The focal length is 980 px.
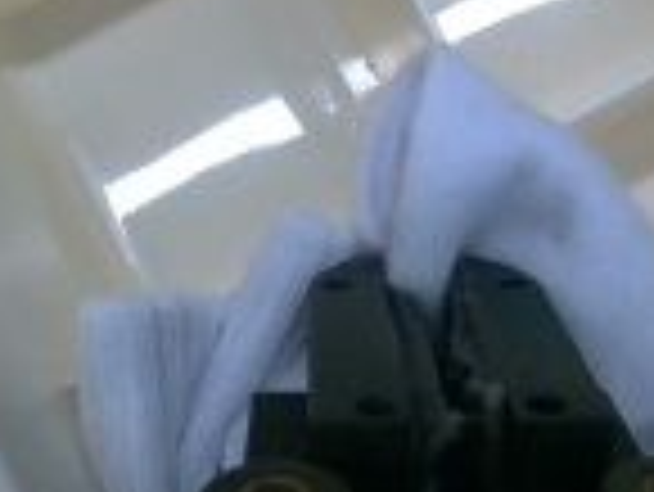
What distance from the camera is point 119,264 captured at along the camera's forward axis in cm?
16.1

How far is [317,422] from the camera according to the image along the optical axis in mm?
75

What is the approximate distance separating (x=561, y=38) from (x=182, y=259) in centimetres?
7.3

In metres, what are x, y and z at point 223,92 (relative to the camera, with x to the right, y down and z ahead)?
(-0.017, -0.025, 0.164)

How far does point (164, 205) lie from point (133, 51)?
0.086 ft

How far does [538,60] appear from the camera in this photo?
16.4 centimetres

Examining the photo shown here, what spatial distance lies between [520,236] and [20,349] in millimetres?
51

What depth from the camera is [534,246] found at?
97mm

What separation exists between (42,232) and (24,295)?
0.026 m

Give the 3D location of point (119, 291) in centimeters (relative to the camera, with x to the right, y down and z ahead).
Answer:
(-3.4, 0.7, 15.9)

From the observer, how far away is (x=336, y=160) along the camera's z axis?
0.163 metres

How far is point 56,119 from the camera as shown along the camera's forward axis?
0.163 m

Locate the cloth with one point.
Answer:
(566, 241)

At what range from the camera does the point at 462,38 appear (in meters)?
0.165

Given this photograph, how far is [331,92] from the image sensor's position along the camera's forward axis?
16.4 centimetres
